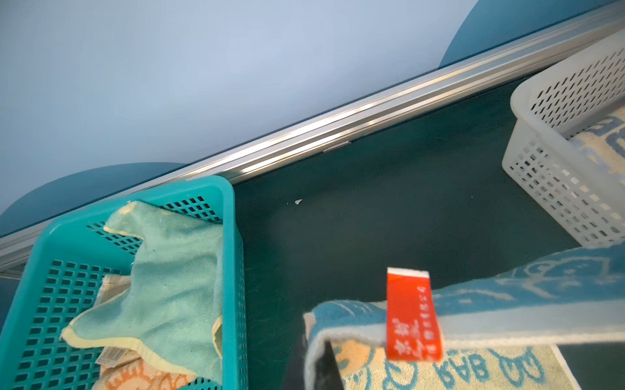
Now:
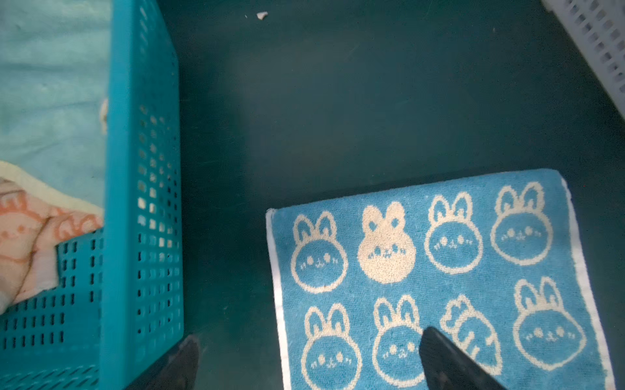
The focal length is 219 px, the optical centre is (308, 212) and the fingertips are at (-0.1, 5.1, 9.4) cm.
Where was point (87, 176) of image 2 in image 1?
[186, 350]
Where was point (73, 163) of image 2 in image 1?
[177, 340]
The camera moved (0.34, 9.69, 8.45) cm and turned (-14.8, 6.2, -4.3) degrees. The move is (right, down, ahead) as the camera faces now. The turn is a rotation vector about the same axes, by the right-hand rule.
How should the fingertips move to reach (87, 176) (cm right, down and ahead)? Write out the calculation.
Match in image 1: (186, 350)
Lens distortion: small, but non-square pixels can throw off triangulation
Estimated depth ≈ 18.0 cm
Right of the camera = (x − centre x) × depth ÷ focal length = (87 − 308) × 18.0 ÷ 219 = -18.2 cm
Down from the camera = (y − centre y) × depth ÷ focal length = (176 − 212) × 18.0 ÷ 219 = -3.0 cm
From the fingertips = (right, down, depth) − fingertips = (-18.2, -3.0, 18.0) − (-0.1, 5.1, 9.4) = (-18.1, -8.1, 8.6) cm
Is that point where the fingertips would close? no
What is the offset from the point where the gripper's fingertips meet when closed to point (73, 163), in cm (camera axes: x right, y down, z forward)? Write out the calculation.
Match in image 1: (177, 340)
Lens distortion: small, but non-square pixels can throw off triangulation
Estimated depth ≈ 17.8 cm
Right of the camera = (x − centre x) × depth ÷ focal length = (73 − 308) × 17.8 ÷ 219 = -19.1 cm
Down from the camera = (y − centre y) × depth ÷ focal length = (163 − 212) × 17.8 ÷ 219 = -4.0 cm
From the fingertips = (right, down, depth) − fingertips = (-19.1, -4.0, 17.8) − (-0.1, 5.1, 9.4) = (-19.0, -9.1, 8.4) cm
Is that point where the fingertips would close? no
